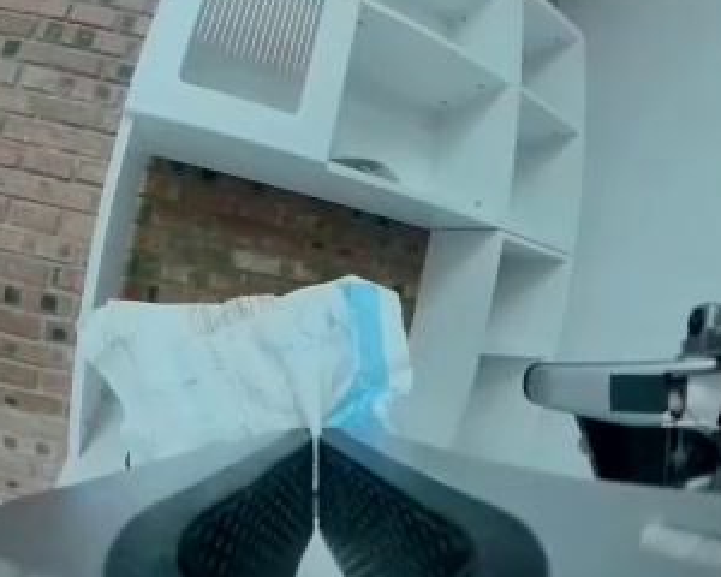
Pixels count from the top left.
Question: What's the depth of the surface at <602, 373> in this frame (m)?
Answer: ~0.181 meters

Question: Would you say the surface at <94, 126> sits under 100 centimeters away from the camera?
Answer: yes

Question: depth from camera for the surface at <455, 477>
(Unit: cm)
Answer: ~7.9 centimeters

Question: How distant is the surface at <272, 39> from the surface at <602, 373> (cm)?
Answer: ~55.9 centimeters

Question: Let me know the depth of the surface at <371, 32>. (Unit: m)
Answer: ~0.594 meters

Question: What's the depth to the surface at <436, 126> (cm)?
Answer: ~89.0 centimeters

